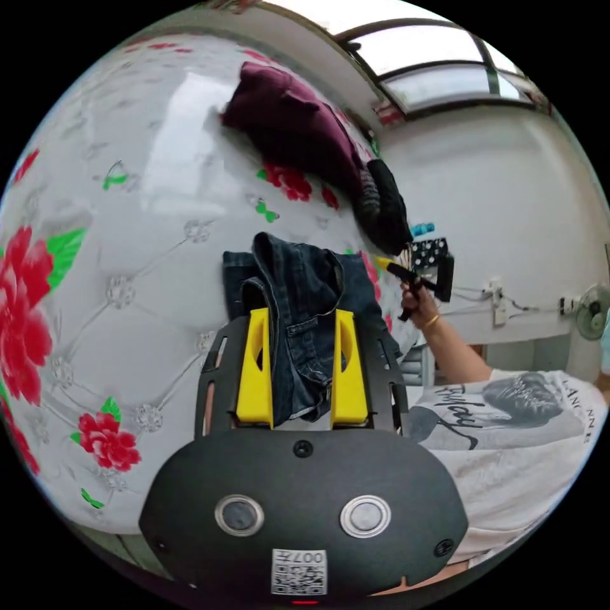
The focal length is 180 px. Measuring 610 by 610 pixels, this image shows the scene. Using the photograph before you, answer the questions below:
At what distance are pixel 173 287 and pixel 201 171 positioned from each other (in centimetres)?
18.1

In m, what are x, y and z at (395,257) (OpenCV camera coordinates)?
(0.441, -0.263, 0.803)

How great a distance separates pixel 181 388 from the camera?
15.6 centimetres

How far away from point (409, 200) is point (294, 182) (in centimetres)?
136.5

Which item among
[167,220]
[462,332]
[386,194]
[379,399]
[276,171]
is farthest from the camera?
[462,332]

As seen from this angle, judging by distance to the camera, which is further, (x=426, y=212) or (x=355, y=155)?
(x=426, y=212)

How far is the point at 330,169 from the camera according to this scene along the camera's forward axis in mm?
367

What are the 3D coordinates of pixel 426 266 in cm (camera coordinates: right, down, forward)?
(87.8, -32.2, 111.4)

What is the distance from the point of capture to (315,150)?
0.297m

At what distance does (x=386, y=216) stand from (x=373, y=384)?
573 mm

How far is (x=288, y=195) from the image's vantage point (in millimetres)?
315

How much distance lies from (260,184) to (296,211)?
0.090 metres

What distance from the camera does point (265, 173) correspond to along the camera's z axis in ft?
0.907

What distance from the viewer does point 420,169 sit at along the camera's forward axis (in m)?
1.030

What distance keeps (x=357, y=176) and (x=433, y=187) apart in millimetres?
1228

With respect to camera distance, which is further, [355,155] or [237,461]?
[355,155]

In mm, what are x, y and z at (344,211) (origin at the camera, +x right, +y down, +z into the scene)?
(112, -298, 483)

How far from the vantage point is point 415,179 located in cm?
108.5

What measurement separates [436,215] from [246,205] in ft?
4.860

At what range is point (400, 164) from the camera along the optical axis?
1.130 m

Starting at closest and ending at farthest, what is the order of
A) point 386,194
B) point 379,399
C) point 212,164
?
point 379,399, point 212,164, point 386,194

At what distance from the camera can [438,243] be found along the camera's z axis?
1054 millimetres
